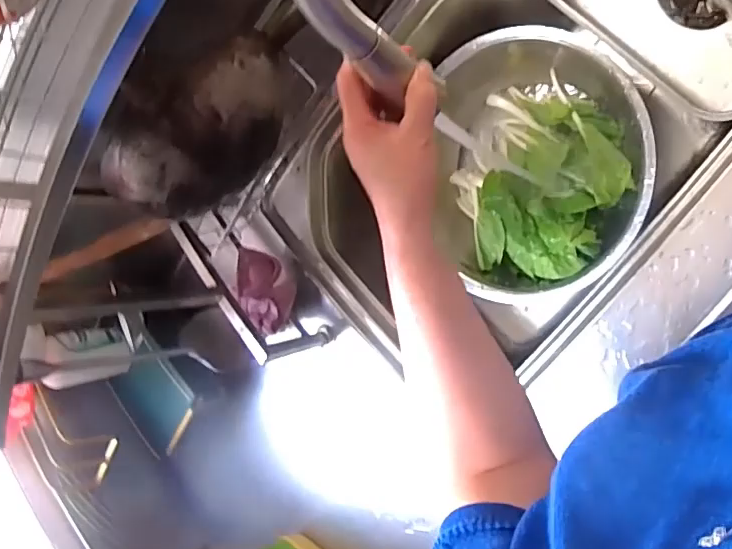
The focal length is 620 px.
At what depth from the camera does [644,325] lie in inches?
21.91

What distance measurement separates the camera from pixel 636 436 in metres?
0.306

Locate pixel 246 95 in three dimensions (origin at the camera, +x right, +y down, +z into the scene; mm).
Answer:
(-119, -159, 558)

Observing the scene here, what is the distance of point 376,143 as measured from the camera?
0.433 m

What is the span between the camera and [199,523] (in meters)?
0.828

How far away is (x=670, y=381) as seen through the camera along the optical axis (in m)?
0.334

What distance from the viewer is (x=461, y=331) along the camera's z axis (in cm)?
43.4

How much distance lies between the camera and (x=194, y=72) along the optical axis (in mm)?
527

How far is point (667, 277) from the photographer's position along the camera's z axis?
53.9 centimetres

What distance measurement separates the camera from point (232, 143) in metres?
0.569
